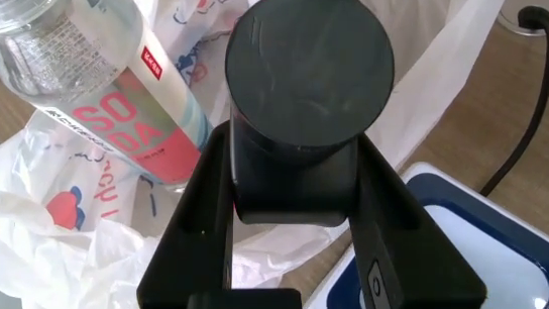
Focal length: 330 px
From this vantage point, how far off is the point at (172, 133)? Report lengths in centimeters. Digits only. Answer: 16.5
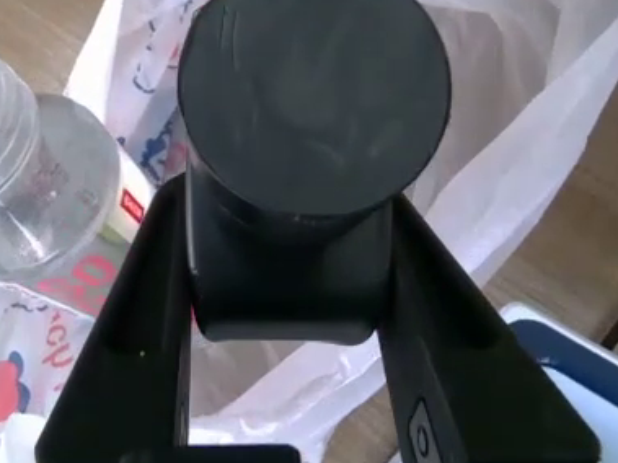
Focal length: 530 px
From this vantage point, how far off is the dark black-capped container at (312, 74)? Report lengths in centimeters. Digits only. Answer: 6.4
